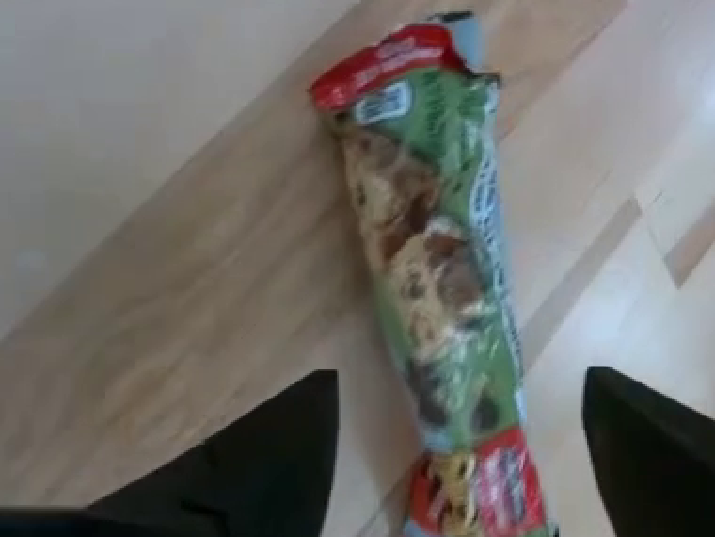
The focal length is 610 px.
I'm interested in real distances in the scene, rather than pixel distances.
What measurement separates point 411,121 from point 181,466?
74 millimetres

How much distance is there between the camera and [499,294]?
12.8 cm

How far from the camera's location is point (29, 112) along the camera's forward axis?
10.2cm

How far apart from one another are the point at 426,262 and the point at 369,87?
0.035 meters

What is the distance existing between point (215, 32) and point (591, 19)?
0.096 metres

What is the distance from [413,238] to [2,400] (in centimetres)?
7.7

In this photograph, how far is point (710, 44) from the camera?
175 millimetres

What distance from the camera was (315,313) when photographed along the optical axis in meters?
0.132

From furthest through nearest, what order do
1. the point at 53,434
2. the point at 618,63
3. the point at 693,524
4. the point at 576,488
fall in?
the point at 576,488 > the point at 618,63 > the point at 53,434 > the point at 693,524

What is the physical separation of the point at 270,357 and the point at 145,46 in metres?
0.063

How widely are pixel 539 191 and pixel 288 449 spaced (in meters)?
0.106

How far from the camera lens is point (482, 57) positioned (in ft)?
0.456

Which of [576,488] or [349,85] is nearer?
[349,85]

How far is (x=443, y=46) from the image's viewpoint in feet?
0.382

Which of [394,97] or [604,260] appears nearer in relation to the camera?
[394,97]

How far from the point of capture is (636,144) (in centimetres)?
16.9

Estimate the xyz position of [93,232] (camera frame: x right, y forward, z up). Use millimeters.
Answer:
(-45, 109, 6)

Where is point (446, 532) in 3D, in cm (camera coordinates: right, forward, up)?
(2.1, 13.9, -6.2)

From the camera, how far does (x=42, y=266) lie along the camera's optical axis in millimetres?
107

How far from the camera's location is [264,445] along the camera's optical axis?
75mm

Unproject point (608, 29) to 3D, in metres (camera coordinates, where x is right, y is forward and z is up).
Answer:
(0.065, 0.155, 0.062)

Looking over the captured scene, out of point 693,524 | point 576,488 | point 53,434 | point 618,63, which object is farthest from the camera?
point 576,488

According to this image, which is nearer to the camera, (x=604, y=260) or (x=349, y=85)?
(x=349, y=85)
